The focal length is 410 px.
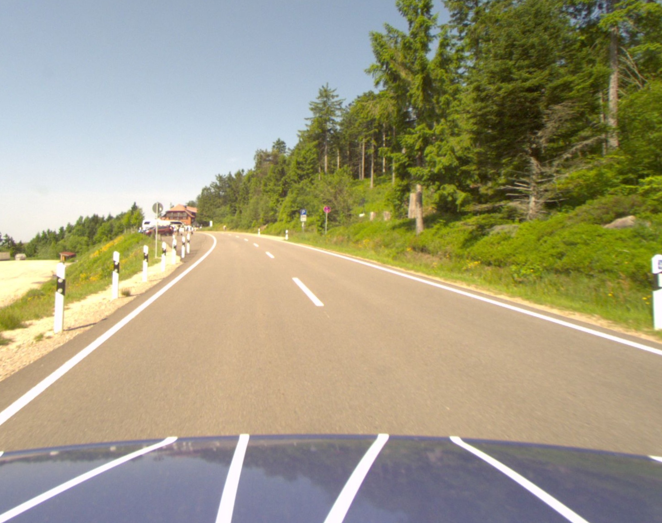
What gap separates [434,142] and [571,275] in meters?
9.65

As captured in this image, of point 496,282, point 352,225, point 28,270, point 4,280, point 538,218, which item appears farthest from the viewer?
point 28,270

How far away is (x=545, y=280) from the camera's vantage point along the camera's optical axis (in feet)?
37.0

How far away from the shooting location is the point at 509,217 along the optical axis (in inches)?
597

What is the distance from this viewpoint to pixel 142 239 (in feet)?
149

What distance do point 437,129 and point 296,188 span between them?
5846 centimetres

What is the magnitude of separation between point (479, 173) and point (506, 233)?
9.08ft

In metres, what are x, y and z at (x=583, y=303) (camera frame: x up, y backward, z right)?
(-0.81, -9.93, 5.03)

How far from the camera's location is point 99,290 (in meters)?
10.3

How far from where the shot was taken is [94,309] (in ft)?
26.4

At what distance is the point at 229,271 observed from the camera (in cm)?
1449

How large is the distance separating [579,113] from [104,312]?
45.0ft

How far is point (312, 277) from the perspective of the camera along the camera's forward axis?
43.5ft

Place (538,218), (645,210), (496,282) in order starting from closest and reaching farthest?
(645,210) < (496,282) < (538,218)

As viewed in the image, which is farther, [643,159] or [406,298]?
[643,159]

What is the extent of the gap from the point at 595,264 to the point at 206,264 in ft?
41.4

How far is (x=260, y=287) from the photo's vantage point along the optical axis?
35.3 feet

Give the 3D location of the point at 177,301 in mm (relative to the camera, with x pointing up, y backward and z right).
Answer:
(-908, -8758, -3467)

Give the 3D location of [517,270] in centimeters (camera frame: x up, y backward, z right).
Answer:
(-20, -1271, 490)

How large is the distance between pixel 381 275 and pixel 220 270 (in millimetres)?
5737

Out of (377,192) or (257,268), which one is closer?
(257,268)

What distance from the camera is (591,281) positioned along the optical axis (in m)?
10.3

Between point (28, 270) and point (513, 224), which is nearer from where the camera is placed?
point (513, 224)
